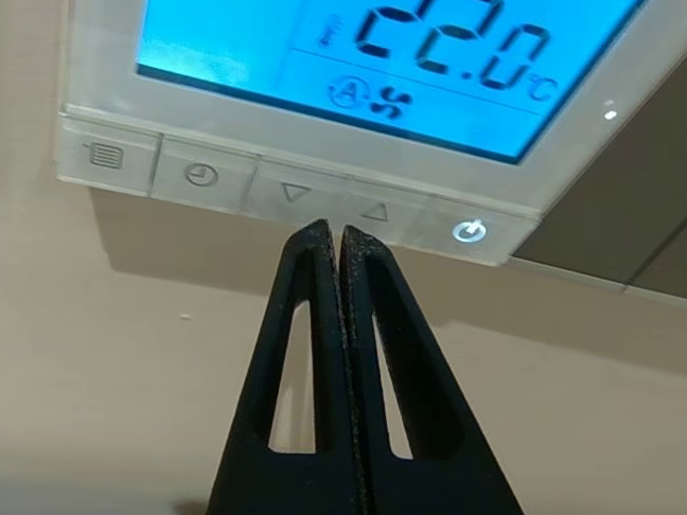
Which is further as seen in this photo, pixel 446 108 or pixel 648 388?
pixel 648 388

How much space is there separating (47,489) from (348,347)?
0.689 ft

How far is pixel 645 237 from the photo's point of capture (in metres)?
0.143

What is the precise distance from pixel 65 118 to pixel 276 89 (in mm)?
34

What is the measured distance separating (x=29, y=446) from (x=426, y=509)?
199 millimetres

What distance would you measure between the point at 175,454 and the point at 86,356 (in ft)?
0.218

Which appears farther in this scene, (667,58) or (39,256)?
(39,256)

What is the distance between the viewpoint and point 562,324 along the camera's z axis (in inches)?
7.50

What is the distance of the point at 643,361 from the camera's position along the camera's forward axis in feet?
0.684

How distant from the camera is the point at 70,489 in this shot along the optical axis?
260 millimetres

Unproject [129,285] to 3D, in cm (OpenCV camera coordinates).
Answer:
(-5.3, 0.7, 16.8)

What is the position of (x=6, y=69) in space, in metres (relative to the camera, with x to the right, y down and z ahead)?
(-0.061, -0.034, 0.119)

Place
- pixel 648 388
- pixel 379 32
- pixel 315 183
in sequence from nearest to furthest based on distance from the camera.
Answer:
pixel 379 32, pixel 315 183, pixel 648 388

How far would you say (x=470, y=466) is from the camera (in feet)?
0.272

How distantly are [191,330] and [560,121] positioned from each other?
11.0cm

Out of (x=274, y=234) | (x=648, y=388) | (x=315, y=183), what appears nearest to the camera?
(x=315, y=183)

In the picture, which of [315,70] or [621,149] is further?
[621,149]

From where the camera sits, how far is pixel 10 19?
0.112 m

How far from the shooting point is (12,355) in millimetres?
189

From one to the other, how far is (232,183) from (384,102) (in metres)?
0.030

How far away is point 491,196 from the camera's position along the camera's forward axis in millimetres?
128

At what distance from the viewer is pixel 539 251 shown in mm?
144

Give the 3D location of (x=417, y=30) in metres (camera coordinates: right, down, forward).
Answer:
(0.010, -0.033, 0.102)
